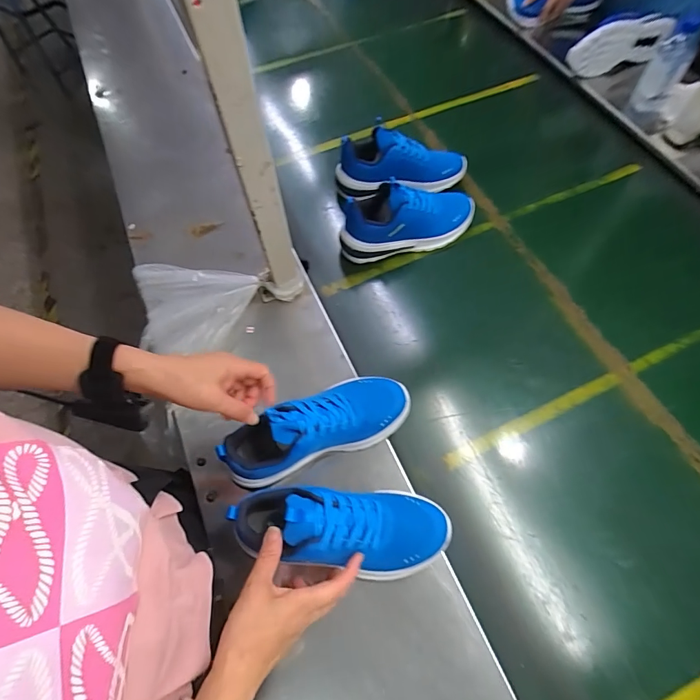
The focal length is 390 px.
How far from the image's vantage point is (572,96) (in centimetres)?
95.5

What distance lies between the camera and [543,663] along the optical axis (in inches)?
18.42

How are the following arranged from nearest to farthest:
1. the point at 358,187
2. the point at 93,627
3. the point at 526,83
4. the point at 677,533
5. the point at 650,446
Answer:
1. the point at 93,627
2. the point at 677,533
3. the point at 650,446
4. the point at 358,187
5. the point at 526,83

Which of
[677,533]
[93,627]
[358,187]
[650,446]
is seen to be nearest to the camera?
[93,627]

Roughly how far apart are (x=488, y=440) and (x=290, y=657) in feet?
1.224

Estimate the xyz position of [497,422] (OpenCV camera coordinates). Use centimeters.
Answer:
(22.3, 11.0, 59.7)

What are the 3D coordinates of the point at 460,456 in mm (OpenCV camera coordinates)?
(160, 154, 571)

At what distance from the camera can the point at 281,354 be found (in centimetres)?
62.5

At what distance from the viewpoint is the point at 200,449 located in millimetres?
549

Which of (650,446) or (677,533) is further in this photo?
(650,446)

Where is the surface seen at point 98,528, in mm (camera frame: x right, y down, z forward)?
(-149, 106, 234)

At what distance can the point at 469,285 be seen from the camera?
69.7cm

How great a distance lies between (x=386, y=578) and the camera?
0.468 metres

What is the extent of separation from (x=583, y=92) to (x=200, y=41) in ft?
3.214

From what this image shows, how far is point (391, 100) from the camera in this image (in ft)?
3.350

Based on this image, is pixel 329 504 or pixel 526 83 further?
pixel 526 83

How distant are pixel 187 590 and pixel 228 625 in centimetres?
4.7

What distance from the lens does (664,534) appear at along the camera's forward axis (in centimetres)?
52.4

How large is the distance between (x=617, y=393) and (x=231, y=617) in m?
0.608

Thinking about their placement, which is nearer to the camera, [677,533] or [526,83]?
[677,533]

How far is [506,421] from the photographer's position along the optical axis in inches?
23.53

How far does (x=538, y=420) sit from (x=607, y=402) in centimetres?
11.3

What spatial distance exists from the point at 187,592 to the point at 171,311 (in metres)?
0.432
